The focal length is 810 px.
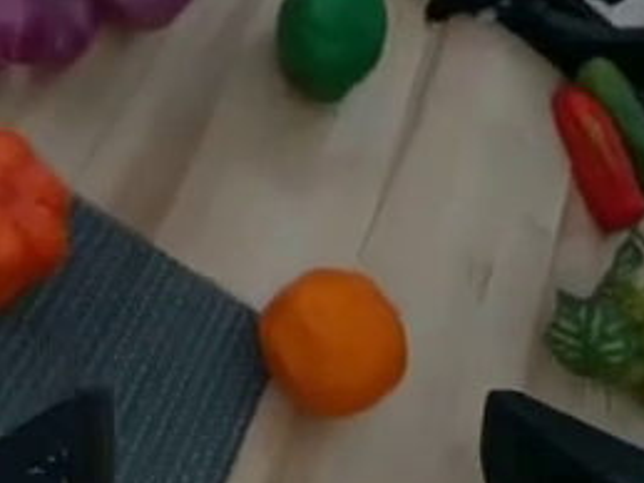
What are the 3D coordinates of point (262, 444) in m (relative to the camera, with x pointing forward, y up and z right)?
(0.404, -0.103, -0.031)

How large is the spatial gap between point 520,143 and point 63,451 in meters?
0.586

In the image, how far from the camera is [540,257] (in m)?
0.587

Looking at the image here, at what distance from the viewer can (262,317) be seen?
402mm

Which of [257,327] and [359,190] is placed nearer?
[257,327]

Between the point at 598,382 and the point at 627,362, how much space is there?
0.027m

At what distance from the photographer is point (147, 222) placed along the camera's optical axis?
16.62 inches

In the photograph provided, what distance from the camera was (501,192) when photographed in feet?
1.943

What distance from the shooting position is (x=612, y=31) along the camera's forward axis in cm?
68.4

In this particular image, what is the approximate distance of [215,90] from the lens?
19.19 inches

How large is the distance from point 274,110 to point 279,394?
0.183 metres

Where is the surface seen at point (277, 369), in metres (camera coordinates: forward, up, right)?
(0.391, -0.063, -0.023)

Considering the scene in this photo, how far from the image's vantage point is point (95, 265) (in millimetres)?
395

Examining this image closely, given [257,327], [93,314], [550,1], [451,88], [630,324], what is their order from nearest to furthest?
[93,314]
[257,327]
[630,324]
[451,88]
[550,1]

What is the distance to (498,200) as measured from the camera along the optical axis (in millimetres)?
588

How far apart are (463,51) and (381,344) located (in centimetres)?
33.0

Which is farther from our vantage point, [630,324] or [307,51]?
[630,324]

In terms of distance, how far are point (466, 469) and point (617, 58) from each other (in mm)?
385

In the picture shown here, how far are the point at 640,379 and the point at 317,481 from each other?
0.260 metres

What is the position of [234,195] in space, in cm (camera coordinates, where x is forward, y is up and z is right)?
(46.1, 2.6, -5.1)

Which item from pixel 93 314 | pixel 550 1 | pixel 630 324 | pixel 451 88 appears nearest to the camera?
pixel 93 314

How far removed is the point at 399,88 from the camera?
0.582m

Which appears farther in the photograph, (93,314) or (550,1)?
(550,1)
